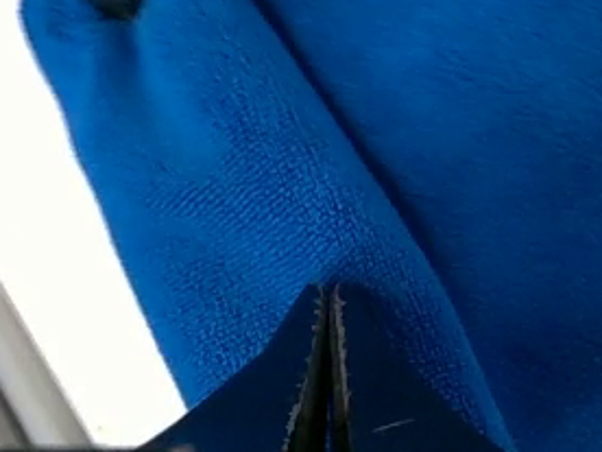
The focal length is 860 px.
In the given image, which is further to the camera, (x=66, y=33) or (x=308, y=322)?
(x=66, y=33)

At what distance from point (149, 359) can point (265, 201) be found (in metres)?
0.06

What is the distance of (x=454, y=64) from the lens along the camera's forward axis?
156mm

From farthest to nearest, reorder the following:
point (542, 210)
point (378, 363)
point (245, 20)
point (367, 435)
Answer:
point (245, 20)
point (542, 210)
point (378, 363)
point (367, 435)

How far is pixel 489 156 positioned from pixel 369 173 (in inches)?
0.86

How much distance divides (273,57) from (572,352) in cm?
7.7

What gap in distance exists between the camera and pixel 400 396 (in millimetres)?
98

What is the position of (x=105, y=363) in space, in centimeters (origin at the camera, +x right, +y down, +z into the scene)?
(-4.7, 3.3, 21.0)

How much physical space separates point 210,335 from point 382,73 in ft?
0.19

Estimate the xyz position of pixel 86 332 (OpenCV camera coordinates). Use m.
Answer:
(-0.052, 0.026, 0.214)

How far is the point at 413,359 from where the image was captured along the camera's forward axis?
0.469 feet

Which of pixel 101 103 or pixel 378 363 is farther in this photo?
pixel 101 103

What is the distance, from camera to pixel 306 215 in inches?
6.14

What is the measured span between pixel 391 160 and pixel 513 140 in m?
0.02

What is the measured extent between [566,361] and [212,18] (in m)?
0.09

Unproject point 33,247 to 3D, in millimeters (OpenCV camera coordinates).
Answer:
(-69, 5, 225)

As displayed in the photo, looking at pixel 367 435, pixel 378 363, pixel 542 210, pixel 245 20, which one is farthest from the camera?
pixel 245 20

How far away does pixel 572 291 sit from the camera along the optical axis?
14.3cm

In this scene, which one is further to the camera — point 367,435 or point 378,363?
point 378,363

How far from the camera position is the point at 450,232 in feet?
0.50

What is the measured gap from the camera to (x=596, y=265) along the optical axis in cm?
14.2

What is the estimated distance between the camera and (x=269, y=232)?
15.9cm

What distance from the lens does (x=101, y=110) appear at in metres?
0.18
